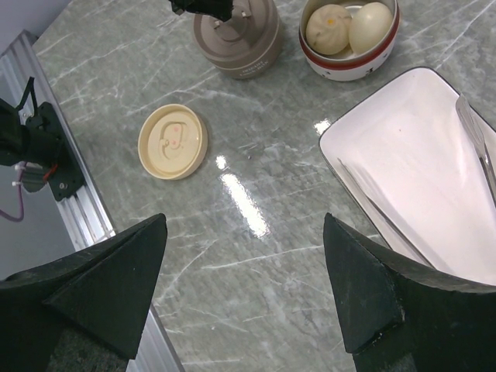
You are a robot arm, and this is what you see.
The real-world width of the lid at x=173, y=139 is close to 11.6 cm.
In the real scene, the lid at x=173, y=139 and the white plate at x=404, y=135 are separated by 32.7 cm, point to point.
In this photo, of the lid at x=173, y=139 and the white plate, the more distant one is the lid.
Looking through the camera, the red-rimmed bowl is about 35.4 cm away.
